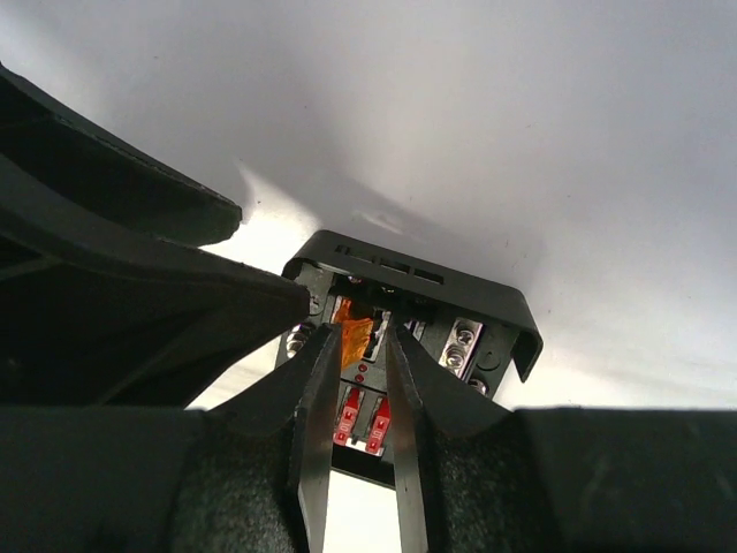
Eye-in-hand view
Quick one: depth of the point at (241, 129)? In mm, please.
The depth is 163 millimetres.

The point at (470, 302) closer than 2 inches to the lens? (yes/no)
No.

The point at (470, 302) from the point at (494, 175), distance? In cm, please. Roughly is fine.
Straight line: 5 centimetres.

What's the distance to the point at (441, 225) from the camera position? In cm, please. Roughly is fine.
It's about 17 centimetres away.

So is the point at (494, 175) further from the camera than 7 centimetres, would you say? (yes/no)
Yes.

